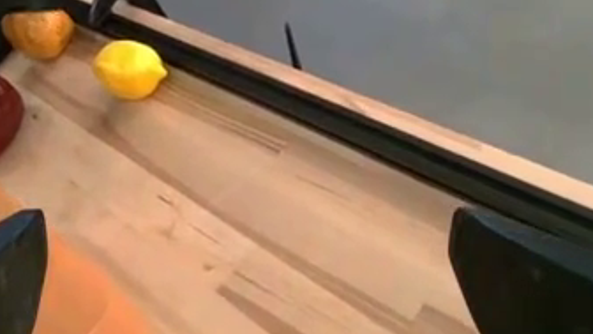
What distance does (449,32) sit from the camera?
1.599 m

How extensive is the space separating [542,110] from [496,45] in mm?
227

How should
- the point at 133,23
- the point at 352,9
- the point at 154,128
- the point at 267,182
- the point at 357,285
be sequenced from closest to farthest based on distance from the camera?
the point at 357,285 → the point at 267,182 → the point at 154,128 → the point at 133,23 → the point at 352,9

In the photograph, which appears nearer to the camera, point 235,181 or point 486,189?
point 486,189

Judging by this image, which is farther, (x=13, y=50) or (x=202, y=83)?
(x=13, y=50)

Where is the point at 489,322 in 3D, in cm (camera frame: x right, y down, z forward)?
(3.2, 2.6, 10.3)

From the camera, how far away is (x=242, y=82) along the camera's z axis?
483mm

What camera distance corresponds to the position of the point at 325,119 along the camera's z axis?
1.452ft

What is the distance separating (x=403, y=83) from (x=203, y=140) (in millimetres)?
1147

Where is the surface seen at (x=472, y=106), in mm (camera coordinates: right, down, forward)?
(415, -148, 1465)

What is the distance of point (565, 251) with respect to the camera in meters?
0.094

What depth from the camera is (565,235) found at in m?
0.360

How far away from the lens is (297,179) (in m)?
0.431

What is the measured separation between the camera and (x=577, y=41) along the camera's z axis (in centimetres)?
149.1

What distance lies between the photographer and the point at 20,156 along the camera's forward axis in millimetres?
522

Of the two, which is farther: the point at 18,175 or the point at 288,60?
the point at 288,60

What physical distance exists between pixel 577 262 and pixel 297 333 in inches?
11.82

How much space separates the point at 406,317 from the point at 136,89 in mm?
295

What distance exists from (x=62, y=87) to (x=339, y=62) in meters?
1.161

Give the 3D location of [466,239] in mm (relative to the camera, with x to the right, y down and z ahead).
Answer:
(30, 13, 110)

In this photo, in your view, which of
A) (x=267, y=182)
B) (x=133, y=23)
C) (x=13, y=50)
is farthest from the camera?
(x=13, y=50)

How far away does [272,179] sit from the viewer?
0.437 m

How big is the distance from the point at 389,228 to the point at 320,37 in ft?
4.528
